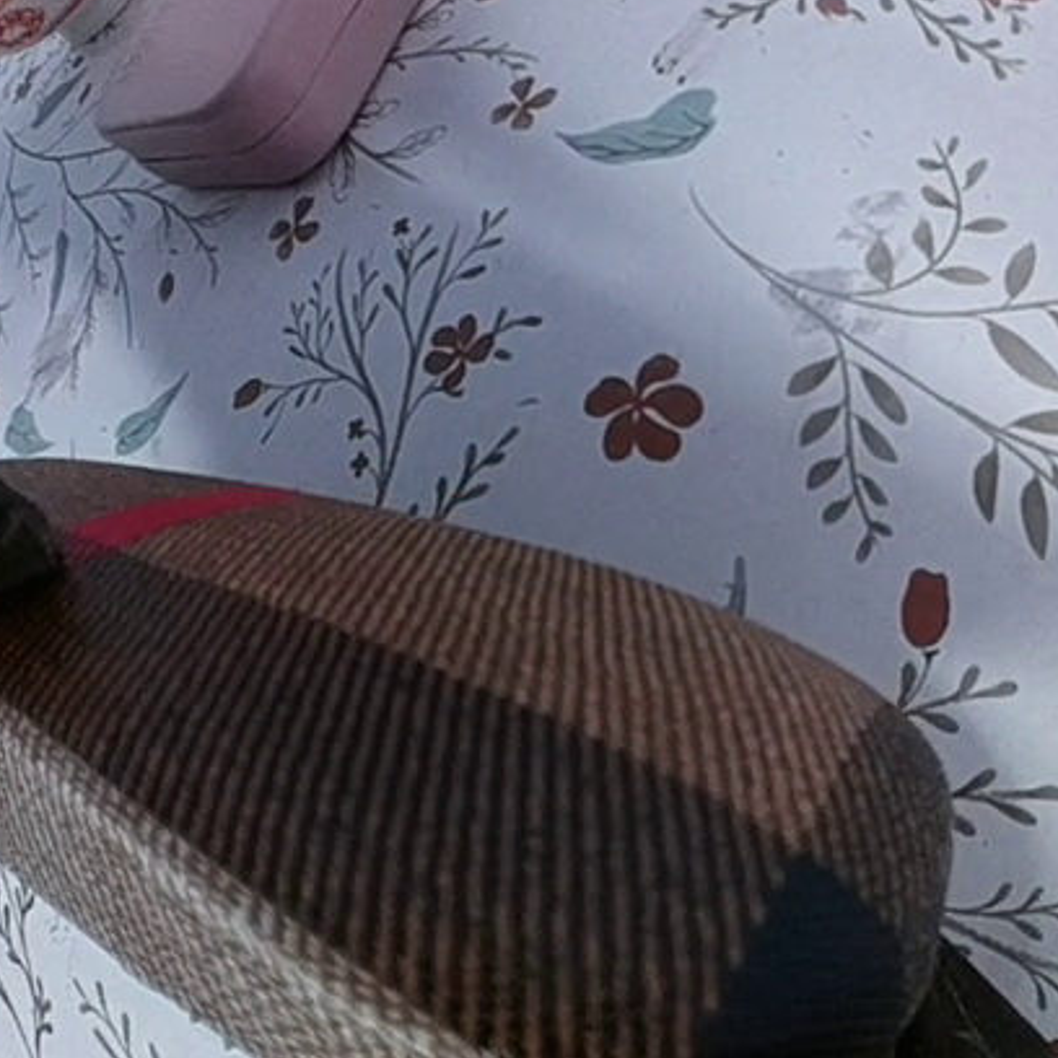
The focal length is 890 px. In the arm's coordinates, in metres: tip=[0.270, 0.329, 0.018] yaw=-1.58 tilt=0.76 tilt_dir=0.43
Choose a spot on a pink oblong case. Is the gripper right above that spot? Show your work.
Pink oblong case: pixel (273, 22)
Where the gripper would land: (700, 961)
Offset right in the image ≈ -0.067 m
Offset up in the image ≈ 0.157 m
Image right, in the arm's axes = (cos(yaw), sin(yaw)) = (cos(-1.58), sin(-1.58)) = (-0.009, -1.000)
Image up, in the arm's axes = (-sin(yaw), cos(yaw)) = (1.000, -0.009)
Move = offset right × image right + offset up × image up = -0.067 × (-0.009, -1.000) + 0.157 × (1.000, -0.009) = (0.158, 0.066) m
Target = tip + move = (0.270, 0.329) + (0.158, 0.066) = (0.428, 0.395) m
Distance to move = √(0.158² + 0.066²) = 0.171 m
Lined up (within 0.02 m)? 0.171 ≥ 0.02, so no
